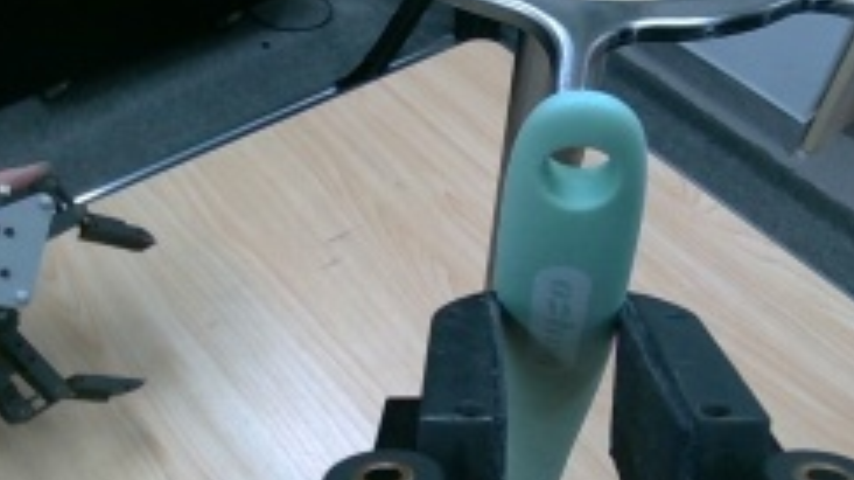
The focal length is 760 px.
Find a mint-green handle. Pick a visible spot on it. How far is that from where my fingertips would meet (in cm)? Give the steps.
Where the fingertips would meet: pixel (552, 352), depth ~ 11.2 cm
Mint-green handle: pixel (572, 208), depth ~ 9.2 cm
Forward = object depth - fingertip depth = 9.2 - 11.2 = -2.0 cm
Right of the fingertips ~ 0.1 cm
Down from the fingertips ~ -1.8 cm
Straight-line distance = sqrt(forward**2 + right**2 + down**2) = sqrt((-2.0)**2 + 0.1**2 + (-1.8)**2) = 2.7 cm
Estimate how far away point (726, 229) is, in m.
0.638
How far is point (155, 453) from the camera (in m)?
0.477
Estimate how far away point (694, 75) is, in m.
1.719
